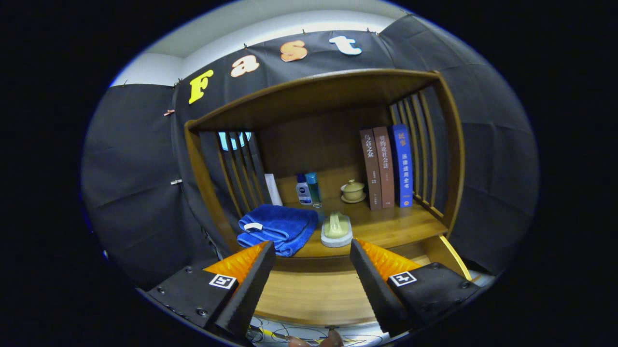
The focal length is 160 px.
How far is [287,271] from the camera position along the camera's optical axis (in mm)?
384

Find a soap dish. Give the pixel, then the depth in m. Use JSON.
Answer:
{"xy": [336, 230], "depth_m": 0.324}

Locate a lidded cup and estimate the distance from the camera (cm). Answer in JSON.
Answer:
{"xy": [353, 191], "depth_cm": 50.2}

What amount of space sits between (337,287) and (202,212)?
1211mm

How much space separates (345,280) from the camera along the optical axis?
315mm

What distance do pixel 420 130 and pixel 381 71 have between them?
0.773 feet

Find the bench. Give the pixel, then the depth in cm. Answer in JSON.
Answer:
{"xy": [396, 224], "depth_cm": 33.9}

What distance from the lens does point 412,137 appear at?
380 mm

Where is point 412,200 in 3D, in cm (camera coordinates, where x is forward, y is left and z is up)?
(42.1, -31.4, -7.4)

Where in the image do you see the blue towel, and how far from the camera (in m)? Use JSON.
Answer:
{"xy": [277, 226], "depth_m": 0.355}

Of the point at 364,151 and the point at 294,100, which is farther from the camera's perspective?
the point at 364,151

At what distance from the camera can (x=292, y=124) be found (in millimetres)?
562

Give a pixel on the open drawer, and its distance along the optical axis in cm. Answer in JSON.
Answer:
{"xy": [314, 289], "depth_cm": 30.2}

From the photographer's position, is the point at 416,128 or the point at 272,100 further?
the point at 416,128

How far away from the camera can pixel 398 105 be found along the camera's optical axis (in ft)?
1.29

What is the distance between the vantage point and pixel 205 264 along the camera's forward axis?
42.00 inches

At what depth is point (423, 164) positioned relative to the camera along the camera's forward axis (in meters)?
0.35

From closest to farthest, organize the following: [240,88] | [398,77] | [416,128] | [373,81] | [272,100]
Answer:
[398,77]
[373,81]
[272,100]
[416,128]
[240,88]

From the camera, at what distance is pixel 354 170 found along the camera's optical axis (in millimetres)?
580

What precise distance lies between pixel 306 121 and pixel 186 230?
1.33 meters

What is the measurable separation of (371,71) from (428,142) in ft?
0.82

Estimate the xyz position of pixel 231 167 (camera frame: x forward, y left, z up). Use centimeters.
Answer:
(44.3, 25.2, 4.3)
